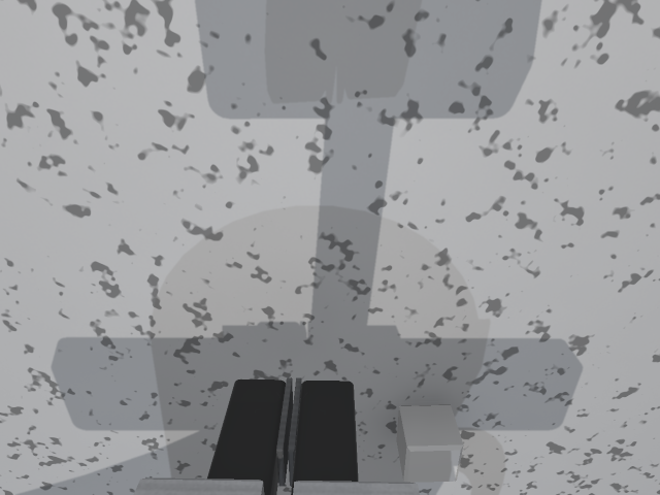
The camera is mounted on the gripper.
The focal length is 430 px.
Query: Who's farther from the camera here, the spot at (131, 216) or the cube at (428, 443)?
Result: the cube at (428, 443)
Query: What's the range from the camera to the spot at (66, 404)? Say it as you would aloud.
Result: one hundred sixty-seven millimetres
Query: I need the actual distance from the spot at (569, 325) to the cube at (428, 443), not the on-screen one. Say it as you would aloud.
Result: sixty-five millimetres
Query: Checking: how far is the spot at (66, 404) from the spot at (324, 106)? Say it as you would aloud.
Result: one hundred forty-nine millimetres
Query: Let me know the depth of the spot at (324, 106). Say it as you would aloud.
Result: one hundred fifteen millimetres
